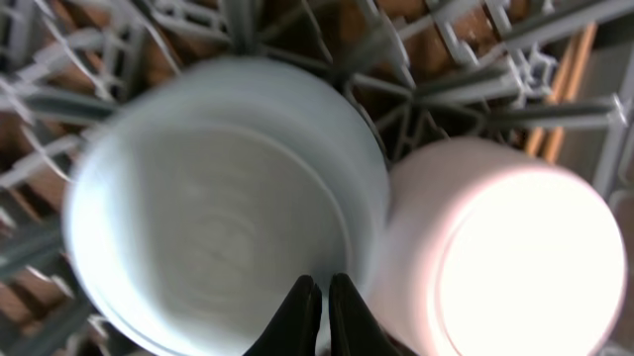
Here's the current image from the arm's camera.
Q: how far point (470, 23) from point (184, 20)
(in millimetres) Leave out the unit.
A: 171
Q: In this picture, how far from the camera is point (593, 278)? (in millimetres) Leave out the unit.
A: 132
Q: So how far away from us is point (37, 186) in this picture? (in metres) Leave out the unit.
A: 0.174
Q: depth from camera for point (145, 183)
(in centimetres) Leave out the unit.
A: 9.8
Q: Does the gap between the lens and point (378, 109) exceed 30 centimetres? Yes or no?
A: No
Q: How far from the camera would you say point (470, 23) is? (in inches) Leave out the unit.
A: 8.0
